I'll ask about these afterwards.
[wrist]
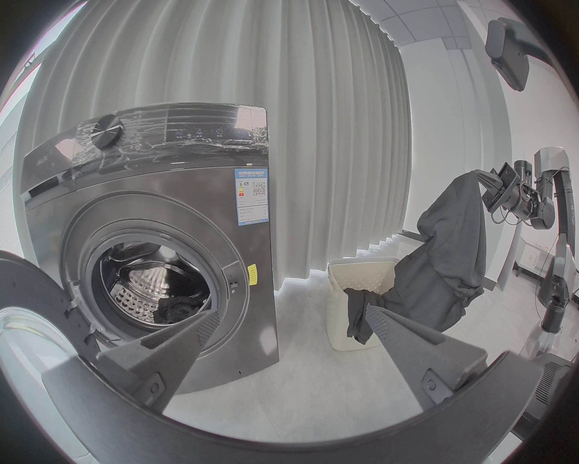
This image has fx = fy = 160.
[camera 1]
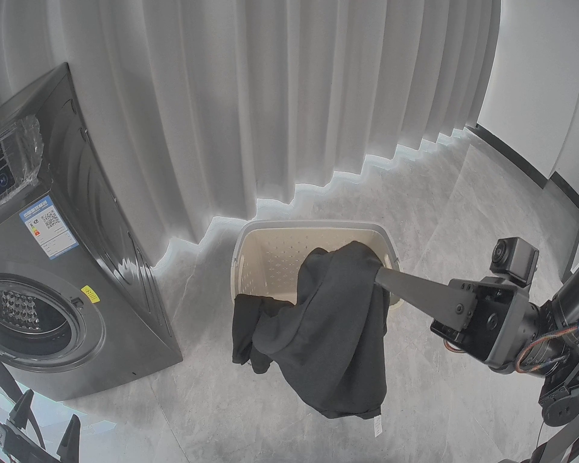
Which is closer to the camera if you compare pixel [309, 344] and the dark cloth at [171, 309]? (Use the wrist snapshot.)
the dark cloth at [171, 309]
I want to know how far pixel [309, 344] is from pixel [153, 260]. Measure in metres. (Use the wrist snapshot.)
about 0.734 m
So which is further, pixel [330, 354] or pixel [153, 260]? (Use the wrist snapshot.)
pixel [330, 354]
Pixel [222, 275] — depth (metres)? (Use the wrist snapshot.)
about 0.321 m
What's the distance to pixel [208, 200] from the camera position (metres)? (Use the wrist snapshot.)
about 0.259 m
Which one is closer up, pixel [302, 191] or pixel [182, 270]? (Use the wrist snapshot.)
pixel [182, 270]
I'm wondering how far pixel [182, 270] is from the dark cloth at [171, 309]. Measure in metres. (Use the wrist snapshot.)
about 0.170 m
